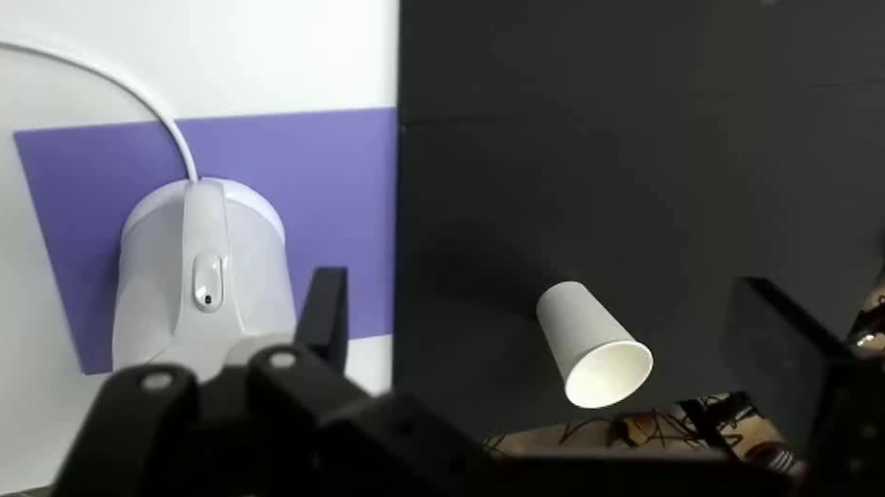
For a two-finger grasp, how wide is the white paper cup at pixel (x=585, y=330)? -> 2.9 inches
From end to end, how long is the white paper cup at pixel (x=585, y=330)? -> 5.0 inches
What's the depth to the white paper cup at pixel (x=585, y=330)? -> 26.5 inches
